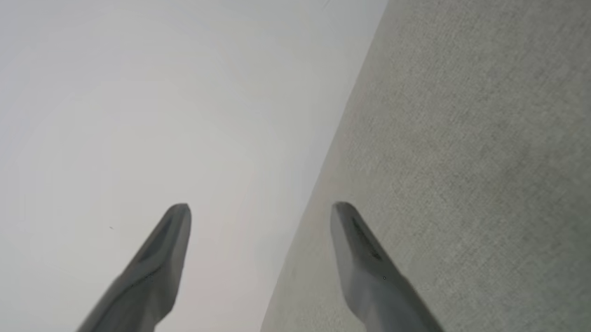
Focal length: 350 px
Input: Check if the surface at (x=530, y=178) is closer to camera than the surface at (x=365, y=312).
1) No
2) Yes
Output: 1
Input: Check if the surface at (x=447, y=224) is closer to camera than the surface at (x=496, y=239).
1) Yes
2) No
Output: 2
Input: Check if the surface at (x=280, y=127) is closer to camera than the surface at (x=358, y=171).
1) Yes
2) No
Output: 2
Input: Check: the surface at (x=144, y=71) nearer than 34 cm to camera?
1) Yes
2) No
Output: 2
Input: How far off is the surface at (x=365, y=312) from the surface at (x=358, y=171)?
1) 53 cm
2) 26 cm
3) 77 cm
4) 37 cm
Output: 2
